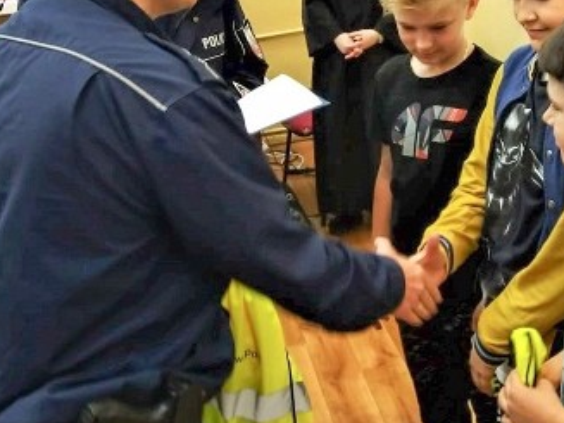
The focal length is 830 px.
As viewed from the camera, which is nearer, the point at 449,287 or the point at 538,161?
the point at 538,161

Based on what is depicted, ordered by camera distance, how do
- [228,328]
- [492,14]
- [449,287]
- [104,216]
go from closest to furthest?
[104,216], [228,328], [449,287], [492,14]

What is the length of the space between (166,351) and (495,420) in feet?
3.03

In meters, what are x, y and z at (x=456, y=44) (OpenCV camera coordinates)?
(0.35, -0.33, 1.66)

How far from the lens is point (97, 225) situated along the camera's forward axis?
987 mm

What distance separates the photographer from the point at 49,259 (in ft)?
3.24

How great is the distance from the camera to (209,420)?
4.64 feet

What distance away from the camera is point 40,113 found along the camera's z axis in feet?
3.14

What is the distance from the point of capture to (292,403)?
4.99 ft

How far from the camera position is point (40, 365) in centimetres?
103

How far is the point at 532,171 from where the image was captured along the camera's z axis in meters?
1.28

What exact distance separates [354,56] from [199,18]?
0.94 meters

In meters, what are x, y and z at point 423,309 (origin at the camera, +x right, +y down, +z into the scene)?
(0.23, 0.16, 1.36)

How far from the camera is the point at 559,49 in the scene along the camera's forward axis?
1.03 m

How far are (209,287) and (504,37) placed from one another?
109 inches

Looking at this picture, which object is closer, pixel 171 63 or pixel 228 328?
pixel 171 63

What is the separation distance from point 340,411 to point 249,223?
5.48 feet

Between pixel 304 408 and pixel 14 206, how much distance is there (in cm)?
80

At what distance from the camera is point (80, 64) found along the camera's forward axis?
96cm

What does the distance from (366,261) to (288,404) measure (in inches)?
17.5

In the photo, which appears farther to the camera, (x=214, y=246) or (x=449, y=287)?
(x=449, y=287)

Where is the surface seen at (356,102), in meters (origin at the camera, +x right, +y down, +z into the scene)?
(0.32, -0.47, 3.61)

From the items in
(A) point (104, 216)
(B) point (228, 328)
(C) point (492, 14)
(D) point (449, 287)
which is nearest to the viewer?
(A) point (104, 216)
